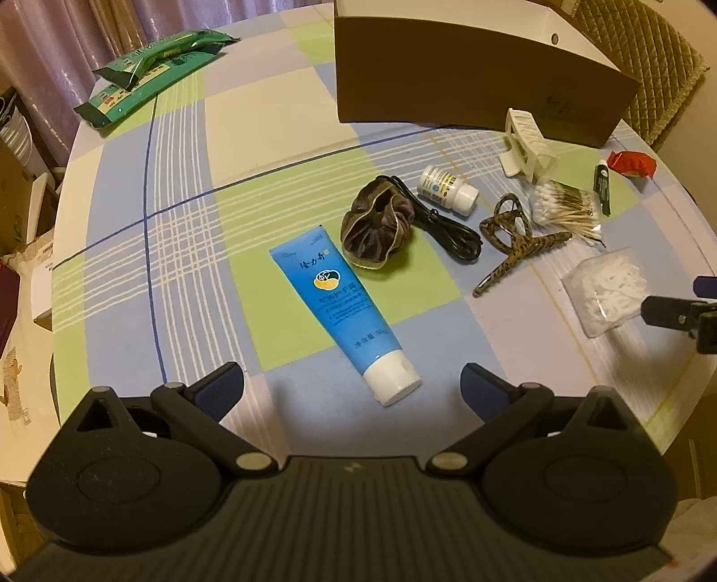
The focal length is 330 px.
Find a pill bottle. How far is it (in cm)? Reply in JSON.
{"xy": [439, 186], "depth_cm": 24.5}
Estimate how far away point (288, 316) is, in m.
0.220
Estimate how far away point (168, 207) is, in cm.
26.3
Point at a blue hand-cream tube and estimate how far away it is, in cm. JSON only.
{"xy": [309, 259], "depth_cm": 23.2}
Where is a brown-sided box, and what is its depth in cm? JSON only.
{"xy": [419, 61], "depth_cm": 23.8}
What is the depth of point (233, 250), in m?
0.244
